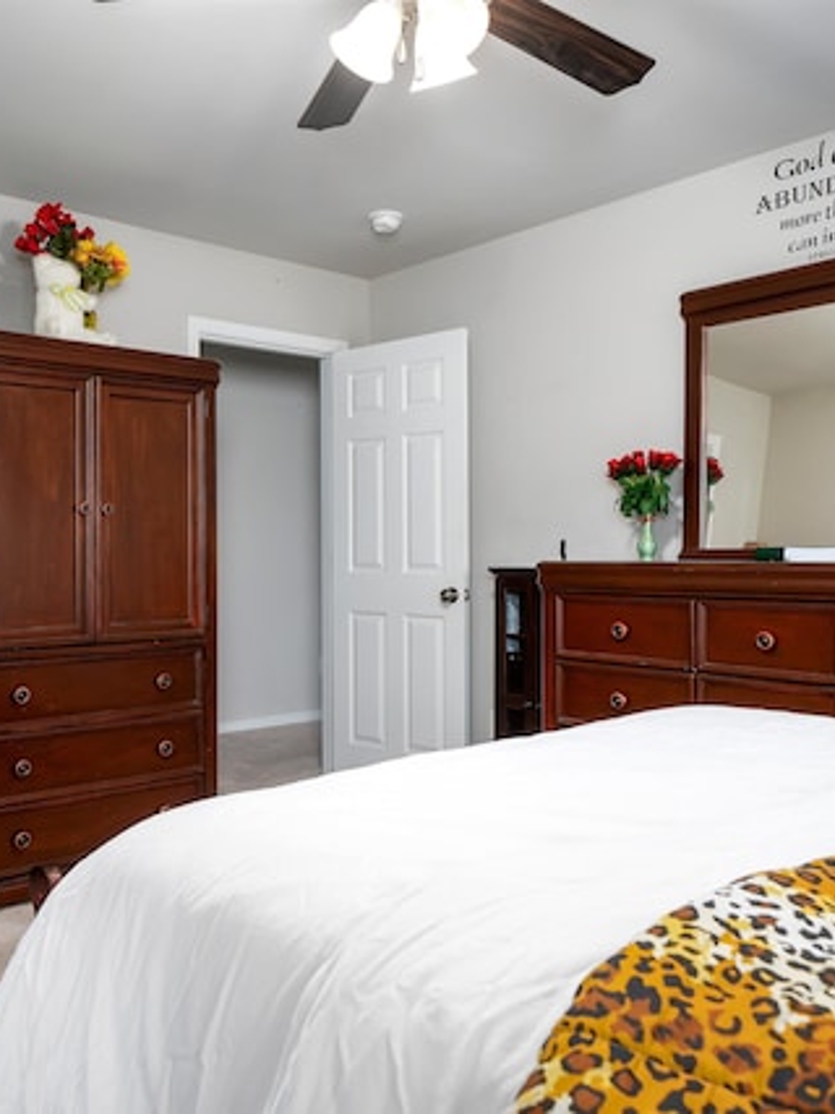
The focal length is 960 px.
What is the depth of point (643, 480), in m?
3.541
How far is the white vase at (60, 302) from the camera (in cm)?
335.5
